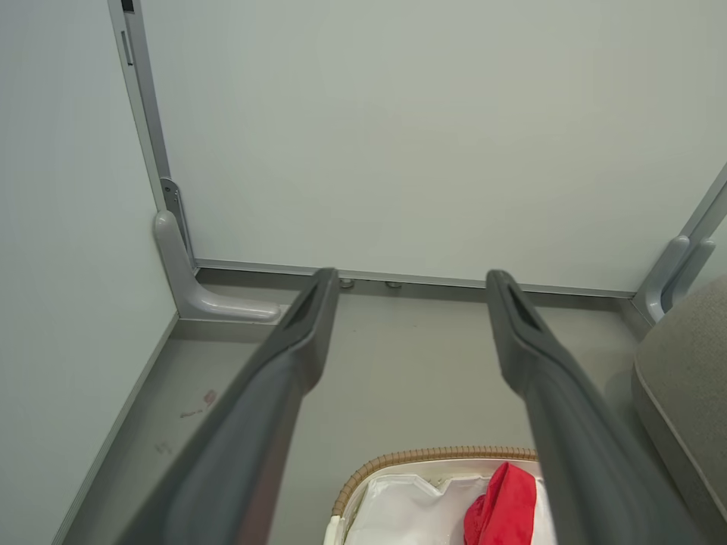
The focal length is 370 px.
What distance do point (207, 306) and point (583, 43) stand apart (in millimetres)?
694

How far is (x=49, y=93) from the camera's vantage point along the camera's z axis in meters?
0.32

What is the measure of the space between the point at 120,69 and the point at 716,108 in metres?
0.86

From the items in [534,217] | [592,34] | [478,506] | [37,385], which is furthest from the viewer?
[534,217]

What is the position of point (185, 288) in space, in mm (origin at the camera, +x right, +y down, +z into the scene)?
(-268, 23, 591)

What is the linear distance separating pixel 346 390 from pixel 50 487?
37.7 centimetres

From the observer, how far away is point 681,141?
1.853ft

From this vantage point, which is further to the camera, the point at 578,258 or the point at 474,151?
the point at 578,258

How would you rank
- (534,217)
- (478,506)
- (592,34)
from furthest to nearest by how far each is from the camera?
(534,217) → (592,34) → (478,506)

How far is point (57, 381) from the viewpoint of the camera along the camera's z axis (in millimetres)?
369

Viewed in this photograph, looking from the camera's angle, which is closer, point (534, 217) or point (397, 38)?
point (397, 38)

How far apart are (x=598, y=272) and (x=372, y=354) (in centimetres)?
51.4

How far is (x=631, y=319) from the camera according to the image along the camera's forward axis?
0.80m

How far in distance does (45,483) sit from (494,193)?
2.254 feet

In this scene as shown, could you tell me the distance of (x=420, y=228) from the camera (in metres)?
0.68

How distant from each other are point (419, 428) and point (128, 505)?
15.68 inches

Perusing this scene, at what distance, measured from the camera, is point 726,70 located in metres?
0.49

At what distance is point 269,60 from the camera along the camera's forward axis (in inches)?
20.02

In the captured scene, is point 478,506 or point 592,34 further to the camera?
point 592,34

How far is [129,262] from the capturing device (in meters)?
0.47

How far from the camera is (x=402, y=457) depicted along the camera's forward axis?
39.4 centimetres

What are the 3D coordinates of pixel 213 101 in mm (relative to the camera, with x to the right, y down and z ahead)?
(-215, -248, 544)

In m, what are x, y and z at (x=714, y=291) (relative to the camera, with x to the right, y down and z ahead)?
(0.486, 0.028, 0.450)
